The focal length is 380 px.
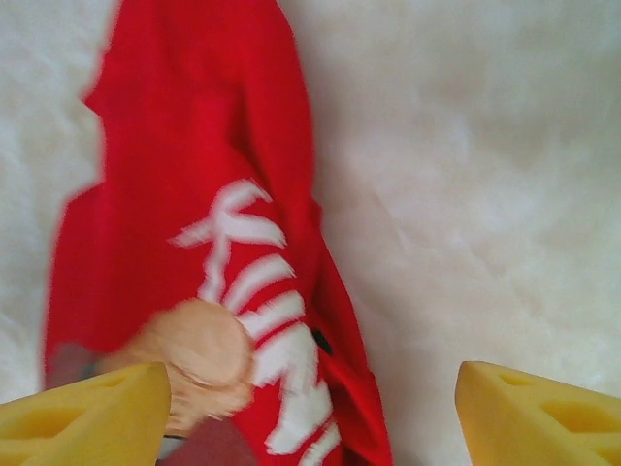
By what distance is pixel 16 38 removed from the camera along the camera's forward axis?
381mm

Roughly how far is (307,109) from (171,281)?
0.367 feet

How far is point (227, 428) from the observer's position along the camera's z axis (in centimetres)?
16.3

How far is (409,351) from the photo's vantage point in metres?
0.194

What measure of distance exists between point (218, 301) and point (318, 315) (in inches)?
2.00

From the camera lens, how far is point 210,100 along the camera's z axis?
20.6 centimetres

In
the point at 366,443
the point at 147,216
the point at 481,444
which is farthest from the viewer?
the point at 147,216

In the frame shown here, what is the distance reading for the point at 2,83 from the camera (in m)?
0.388

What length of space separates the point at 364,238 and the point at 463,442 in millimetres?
110

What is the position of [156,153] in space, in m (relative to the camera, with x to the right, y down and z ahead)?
(-0.087, -0.047, 0.214)

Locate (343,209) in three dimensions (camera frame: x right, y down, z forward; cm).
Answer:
(1.8, -1.6, 21.5)

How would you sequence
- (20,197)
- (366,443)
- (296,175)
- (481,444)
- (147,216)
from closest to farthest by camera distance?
(481,444) < (366,443) < (296,175) < (147,216) < (20,197)

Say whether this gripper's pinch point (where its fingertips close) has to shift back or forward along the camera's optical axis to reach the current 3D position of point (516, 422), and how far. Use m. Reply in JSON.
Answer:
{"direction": "back", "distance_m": 0.025}

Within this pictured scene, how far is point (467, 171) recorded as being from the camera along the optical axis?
0.186 metres

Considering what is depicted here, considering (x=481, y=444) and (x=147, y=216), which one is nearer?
(x=481, y=444)

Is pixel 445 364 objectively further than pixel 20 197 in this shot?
No

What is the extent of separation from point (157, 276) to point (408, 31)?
185 mm

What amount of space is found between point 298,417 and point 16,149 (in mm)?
392

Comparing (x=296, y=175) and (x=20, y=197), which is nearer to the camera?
(x=296, y=175)

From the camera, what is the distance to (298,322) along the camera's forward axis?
0.533ft

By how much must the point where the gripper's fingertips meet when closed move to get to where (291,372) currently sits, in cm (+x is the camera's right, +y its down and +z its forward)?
(-0.9, 2.0, 6.3)

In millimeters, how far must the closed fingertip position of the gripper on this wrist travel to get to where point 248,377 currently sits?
76

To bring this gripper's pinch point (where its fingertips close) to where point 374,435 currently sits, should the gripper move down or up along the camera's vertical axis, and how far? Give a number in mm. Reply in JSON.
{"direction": "down", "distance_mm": 47}

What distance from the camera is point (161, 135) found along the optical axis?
0.707 ft

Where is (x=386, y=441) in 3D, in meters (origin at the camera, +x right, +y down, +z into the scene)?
(0.031, 0.085, 0.157)

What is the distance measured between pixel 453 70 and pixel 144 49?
0.605 feet

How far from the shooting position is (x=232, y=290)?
171 millimetres
